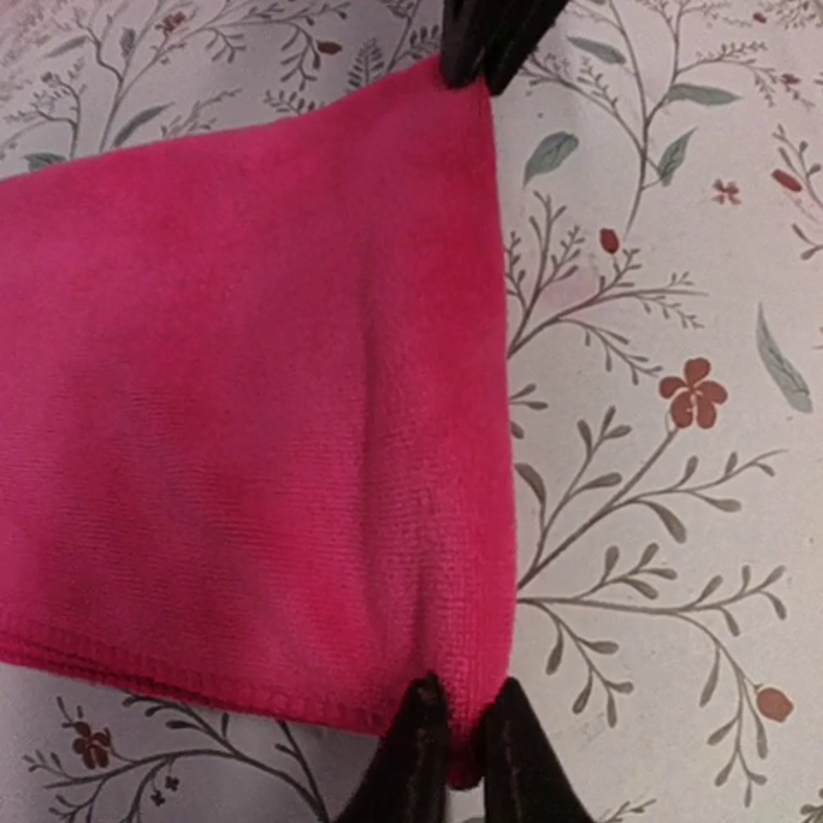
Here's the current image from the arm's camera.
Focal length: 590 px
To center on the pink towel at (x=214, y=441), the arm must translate left.
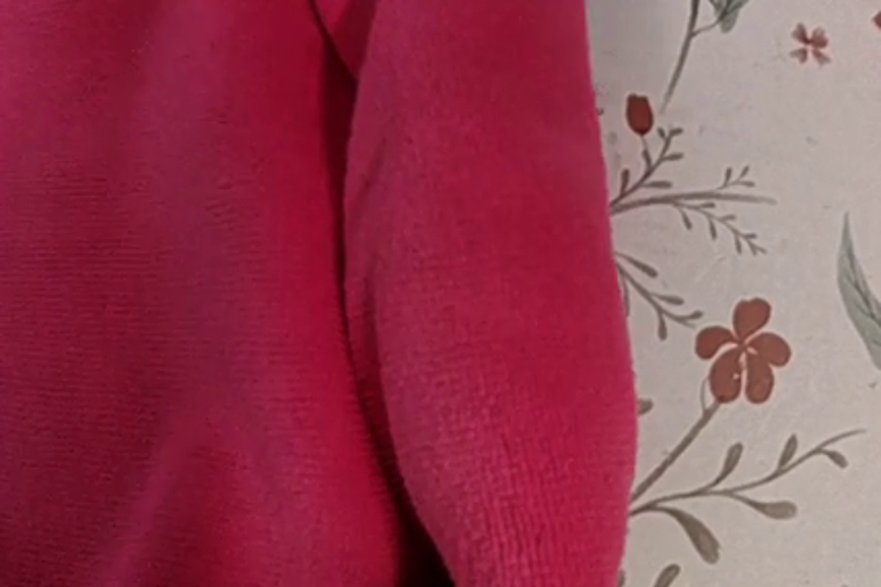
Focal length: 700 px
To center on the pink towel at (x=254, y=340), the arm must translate left.
